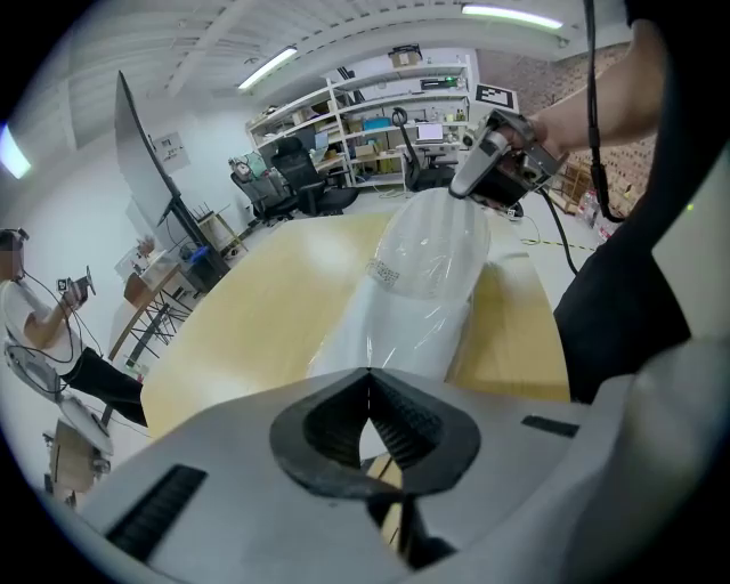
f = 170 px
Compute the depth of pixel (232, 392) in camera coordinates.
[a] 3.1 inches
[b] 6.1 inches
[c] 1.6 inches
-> [b]
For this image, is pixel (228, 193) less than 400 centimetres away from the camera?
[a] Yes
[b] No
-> [a]
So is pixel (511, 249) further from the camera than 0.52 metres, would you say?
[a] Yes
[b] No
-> [b]
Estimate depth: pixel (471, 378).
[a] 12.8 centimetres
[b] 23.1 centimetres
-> [a]
